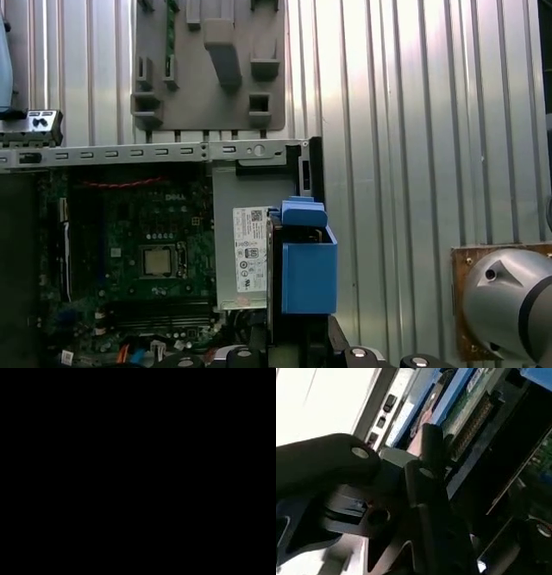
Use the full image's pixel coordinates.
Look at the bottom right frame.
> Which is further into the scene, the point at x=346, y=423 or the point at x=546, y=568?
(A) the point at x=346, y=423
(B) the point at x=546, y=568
A
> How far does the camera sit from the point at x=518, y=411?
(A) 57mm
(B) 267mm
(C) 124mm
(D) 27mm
C
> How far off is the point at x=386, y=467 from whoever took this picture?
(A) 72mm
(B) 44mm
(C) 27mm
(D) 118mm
D
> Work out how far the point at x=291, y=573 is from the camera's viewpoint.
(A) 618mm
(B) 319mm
A
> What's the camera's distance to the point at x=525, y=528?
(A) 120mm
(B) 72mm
A
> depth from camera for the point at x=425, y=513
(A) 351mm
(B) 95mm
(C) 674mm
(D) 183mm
B
